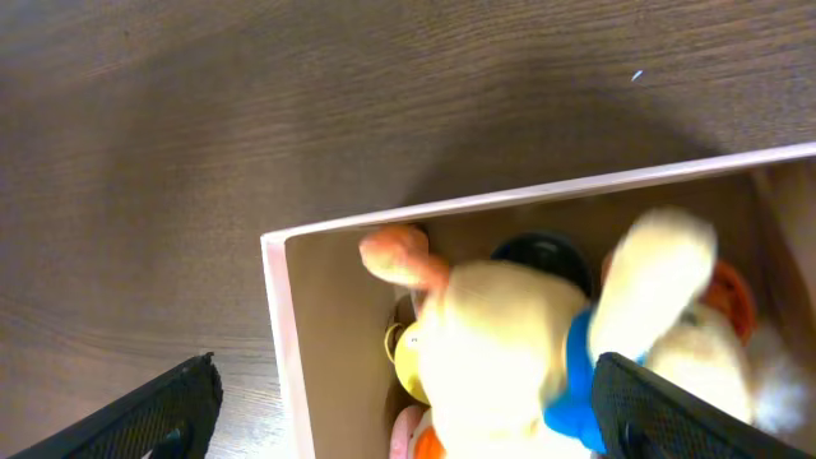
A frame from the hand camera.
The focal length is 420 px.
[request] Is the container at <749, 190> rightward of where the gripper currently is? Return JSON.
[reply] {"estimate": true}
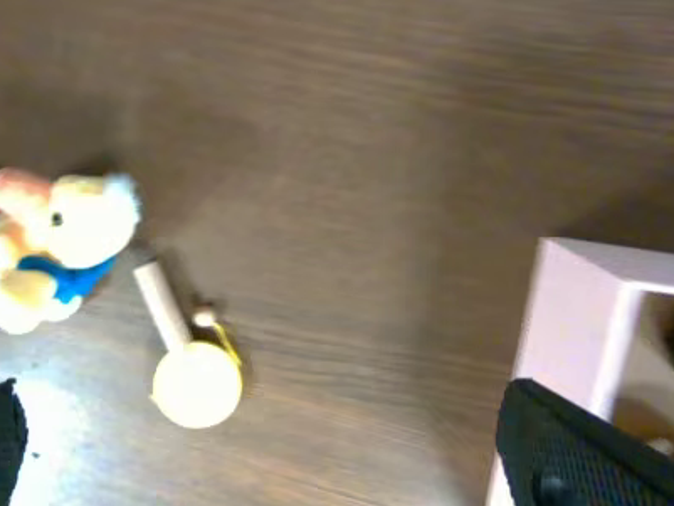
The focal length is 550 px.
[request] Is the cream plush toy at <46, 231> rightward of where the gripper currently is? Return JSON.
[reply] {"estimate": false}
